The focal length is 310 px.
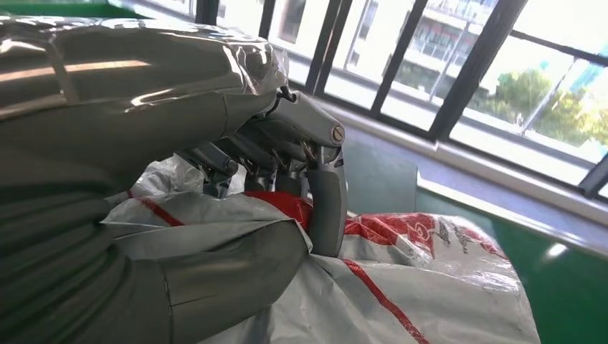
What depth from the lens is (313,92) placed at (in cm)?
216.0
